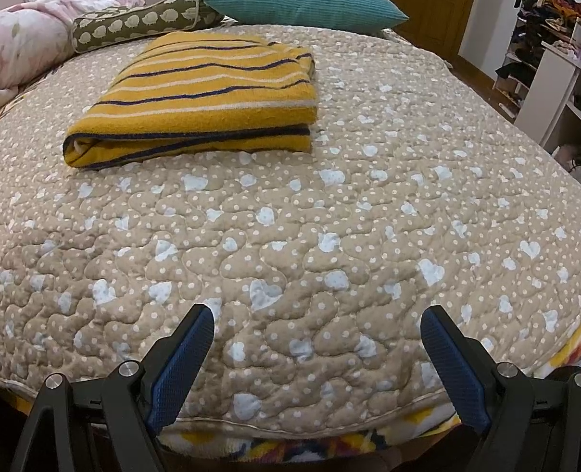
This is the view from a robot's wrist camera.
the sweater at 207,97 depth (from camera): 197 millimetres
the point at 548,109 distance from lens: 1000 millimetres
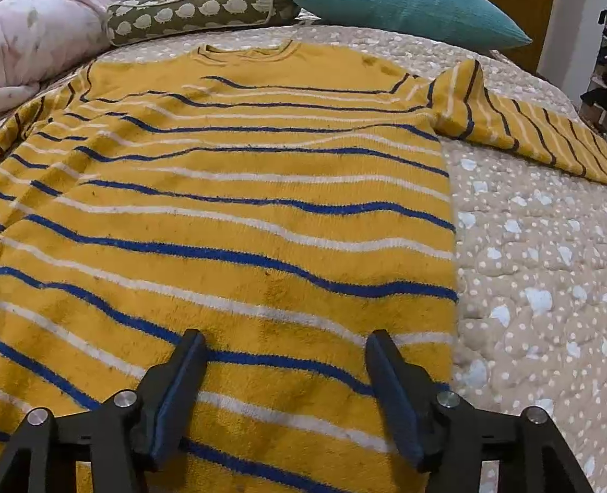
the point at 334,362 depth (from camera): 110 millimetres
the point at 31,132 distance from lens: 238 millimetres
